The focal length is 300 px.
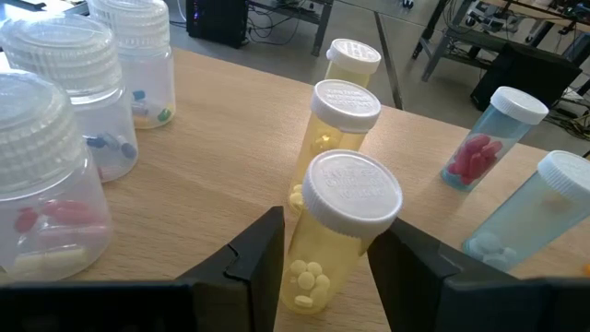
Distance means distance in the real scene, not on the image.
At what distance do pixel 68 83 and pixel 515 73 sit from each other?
312.5 centimetres

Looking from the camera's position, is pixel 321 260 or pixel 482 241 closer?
pixel 321 260

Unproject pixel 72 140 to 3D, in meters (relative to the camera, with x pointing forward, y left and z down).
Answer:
(0.085, 0.066, -0.007)

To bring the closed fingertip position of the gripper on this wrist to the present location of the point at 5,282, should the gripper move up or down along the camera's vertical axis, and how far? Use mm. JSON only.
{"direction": "down", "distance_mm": 20}

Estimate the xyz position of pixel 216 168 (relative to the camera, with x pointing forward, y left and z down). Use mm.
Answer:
(159, 45, 1)

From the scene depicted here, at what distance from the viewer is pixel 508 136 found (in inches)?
6.49

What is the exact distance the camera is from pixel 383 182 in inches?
3.02

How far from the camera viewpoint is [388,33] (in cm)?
362.8

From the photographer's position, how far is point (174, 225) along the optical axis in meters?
0.127

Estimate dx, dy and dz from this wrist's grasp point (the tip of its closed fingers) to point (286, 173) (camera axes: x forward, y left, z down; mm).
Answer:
(59, 19, -14)

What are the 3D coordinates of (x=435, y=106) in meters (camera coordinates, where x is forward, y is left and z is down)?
(2.510, -1.134, -0.504)

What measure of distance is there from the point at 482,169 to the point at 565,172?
7.2cm

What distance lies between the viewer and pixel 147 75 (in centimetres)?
14.8

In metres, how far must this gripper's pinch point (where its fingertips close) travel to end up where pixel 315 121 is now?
0.036

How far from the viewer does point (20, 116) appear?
2.85 inches

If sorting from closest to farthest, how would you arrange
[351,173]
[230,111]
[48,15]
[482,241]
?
1. [351,173]
2. [48,15]
3. [482,241]
4. [230,111]

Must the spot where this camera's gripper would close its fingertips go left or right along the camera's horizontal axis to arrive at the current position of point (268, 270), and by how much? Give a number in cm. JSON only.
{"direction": "left", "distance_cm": 1.8}

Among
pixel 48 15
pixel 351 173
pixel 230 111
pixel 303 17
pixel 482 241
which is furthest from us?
pixel 303 17

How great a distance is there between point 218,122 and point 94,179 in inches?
3.66

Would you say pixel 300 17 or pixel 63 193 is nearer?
pixel 63 193

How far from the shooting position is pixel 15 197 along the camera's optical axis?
7.8cm

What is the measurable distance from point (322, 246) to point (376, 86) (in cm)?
266.6

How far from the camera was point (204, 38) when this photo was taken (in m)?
2.521

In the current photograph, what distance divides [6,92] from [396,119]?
0.224 metres

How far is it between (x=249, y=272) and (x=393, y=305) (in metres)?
0.045

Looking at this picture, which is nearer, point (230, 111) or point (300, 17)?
point (230, 111)

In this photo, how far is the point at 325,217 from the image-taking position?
0.228ft
